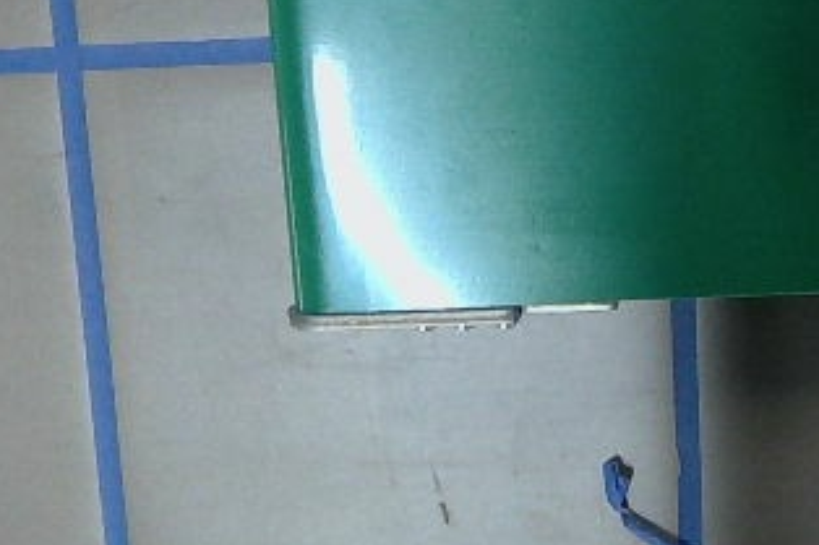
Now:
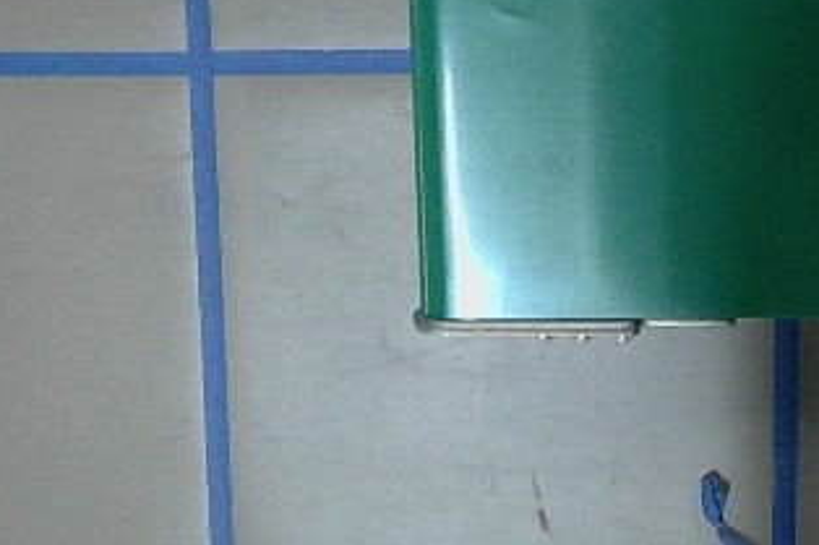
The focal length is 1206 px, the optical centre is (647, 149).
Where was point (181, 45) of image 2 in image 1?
[47, 41]
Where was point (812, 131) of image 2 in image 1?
[686, 106]
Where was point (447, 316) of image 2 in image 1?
[322, 311]
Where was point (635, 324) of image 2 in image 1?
[515, 312]
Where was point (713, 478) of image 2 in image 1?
[615, 463]
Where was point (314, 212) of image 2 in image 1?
[194, 208]
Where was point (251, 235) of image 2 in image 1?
[130, 235]
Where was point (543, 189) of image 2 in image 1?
[413, 175]
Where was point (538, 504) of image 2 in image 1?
[439, 497]
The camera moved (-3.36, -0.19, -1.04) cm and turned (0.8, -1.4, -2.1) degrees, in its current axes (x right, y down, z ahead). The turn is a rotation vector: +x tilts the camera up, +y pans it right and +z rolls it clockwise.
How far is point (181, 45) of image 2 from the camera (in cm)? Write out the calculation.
In image 1: (47, 41)
Lens distortion: small
With the camera's turn undone = (47, 41) rotated by (-0.8, 1.4, 2.1) degrees = (88, 38)
Parallax in x = 88 - 181 = -93 px
Pixels from centre = 88 - 647 = -559 px
Depth = (focal length * move right - pixels from centre * move ahead) / parallax = (1206 * (-3.36) - (-559) * (-1.04)) / (-93) = (-4052.16 - 581.36) / (-93) = -4633.52 / (-93) = 49.8 cm
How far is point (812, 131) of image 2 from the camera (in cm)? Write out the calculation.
In image 1: (686, 106)
Lens distortion: small
With the camera's turn undone = (686, 106) rotated by (-0.8, 1.4, 2.1) degrees = (717, 125)
Parallax in x = 717 - 812 = -95 px
Pixels from centre = 717 - 647 = 70 px
Depth = (focal length * move right - pixels from centre * move ahead) / parallax = (1206 * (-3.36) - 70 * (-1.04)) / (-95) = (-4052.16 - (-72.8)) / (-95) = -3979.36 / (-95) = 41.9 cm
